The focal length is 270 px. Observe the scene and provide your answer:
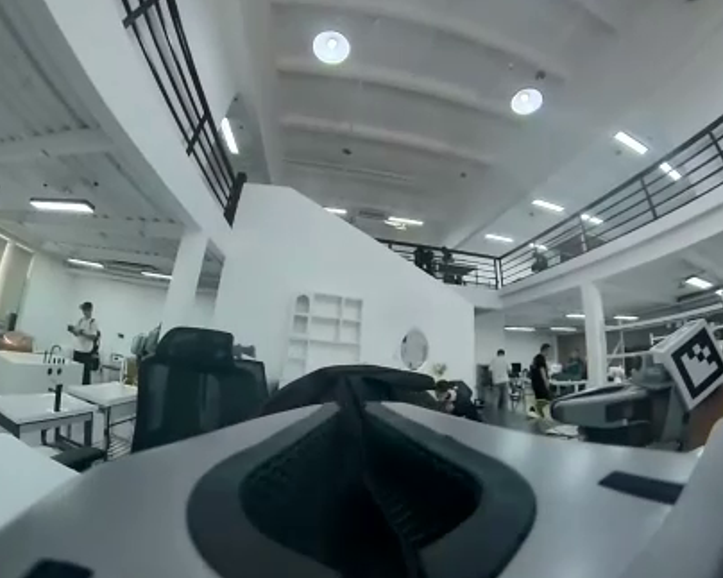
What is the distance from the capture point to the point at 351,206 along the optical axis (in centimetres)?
629.6

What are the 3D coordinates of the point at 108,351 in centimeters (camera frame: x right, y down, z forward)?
(-484.4, 128.2, 395.1)

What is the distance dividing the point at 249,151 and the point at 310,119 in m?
1.290

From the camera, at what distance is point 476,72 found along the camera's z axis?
338.3 centimetres

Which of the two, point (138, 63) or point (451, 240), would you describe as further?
point (451, 240)

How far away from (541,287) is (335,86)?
201.51 inches

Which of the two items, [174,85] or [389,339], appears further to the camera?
[389,339]

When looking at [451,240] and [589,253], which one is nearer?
[589,253]

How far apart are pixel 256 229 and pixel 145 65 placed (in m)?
2.394

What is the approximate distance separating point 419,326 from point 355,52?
4269mm

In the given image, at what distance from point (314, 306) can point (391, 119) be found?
3.637 metres

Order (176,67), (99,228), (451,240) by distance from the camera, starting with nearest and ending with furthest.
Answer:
1. (176,67)
2. (99,228)
3. (451,240)

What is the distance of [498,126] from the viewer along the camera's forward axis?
13.532 ft

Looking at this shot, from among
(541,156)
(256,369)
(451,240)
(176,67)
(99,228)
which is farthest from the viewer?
(451,240)

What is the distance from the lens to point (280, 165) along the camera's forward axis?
5315mm

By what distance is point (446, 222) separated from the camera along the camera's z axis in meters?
6.329

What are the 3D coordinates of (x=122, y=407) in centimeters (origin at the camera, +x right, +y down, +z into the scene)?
(-185.7, 96.2, 159.9)

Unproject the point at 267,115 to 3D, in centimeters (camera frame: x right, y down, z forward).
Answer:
(-159.2, -297.6, 394.5)

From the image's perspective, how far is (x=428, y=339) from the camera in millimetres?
3802

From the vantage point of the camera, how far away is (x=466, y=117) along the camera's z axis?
13.477ft

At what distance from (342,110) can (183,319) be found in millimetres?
4262

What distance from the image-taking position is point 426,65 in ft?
11.181

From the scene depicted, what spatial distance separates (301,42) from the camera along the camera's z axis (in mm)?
3100
